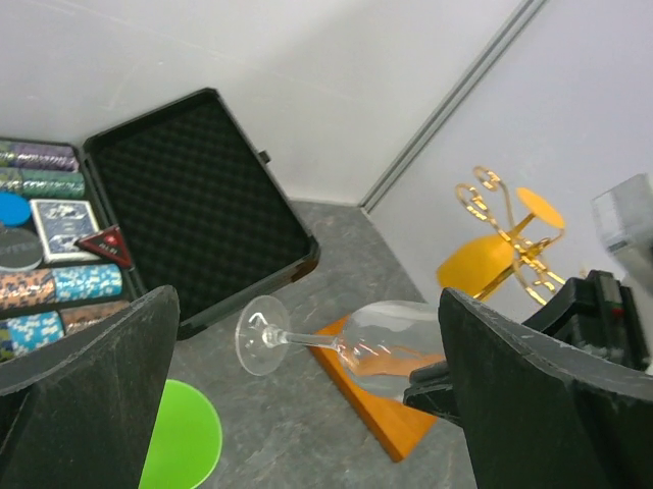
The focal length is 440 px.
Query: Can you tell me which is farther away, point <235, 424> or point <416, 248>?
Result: point <416, 248>
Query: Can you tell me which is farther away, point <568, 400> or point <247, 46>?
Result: point <247, 46>
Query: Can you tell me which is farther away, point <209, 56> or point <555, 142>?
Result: point <555, 142>
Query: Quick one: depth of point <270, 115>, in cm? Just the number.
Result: 76.2
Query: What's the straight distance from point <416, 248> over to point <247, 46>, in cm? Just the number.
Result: 57.5
